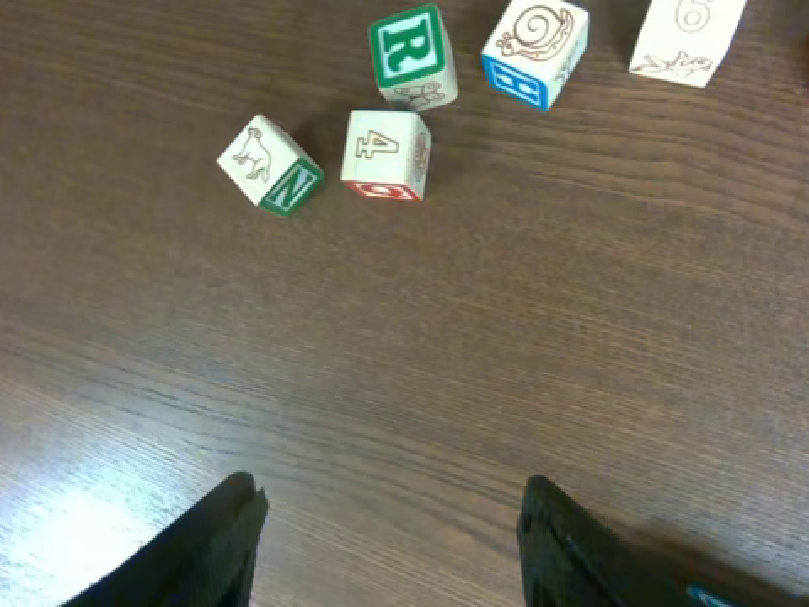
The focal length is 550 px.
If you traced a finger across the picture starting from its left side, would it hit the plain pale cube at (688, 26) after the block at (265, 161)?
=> yes
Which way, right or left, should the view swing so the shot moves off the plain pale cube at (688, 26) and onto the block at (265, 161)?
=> left
